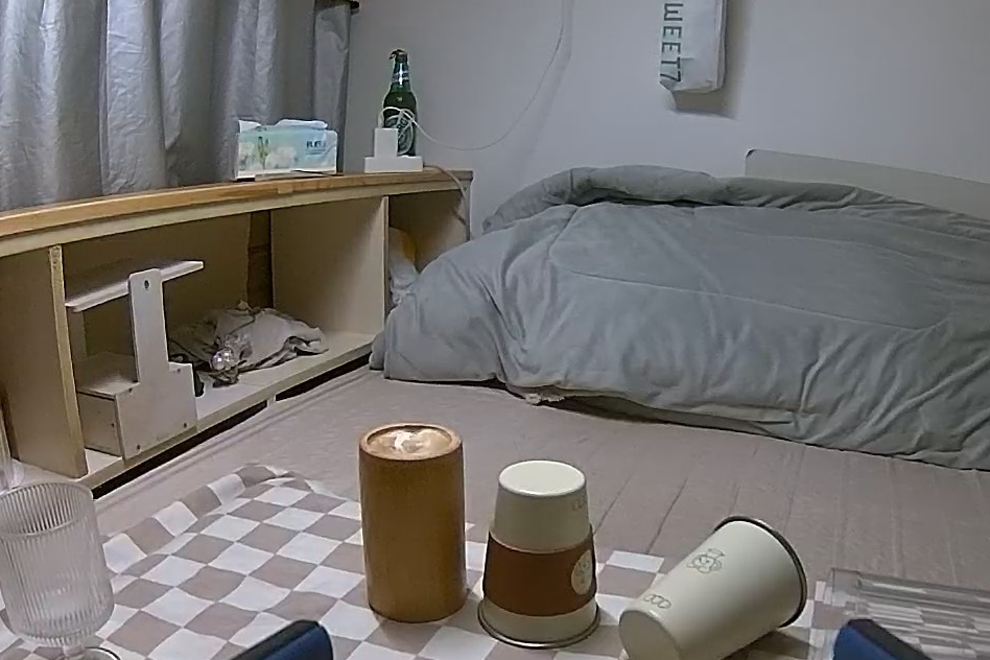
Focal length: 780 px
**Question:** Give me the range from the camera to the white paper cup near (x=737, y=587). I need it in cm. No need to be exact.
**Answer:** 46cm

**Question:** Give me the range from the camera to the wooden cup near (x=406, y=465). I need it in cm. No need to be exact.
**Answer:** 48cm

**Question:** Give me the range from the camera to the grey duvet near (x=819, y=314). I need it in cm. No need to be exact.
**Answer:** 113cm

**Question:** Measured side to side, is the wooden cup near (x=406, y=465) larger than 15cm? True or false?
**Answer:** False

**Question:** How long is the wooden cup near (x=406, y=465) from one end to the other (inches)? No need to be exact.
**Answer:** 5in

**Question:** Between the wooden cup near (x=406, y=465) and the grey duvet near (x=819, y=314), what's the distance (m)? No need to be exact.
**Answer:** 0.82m

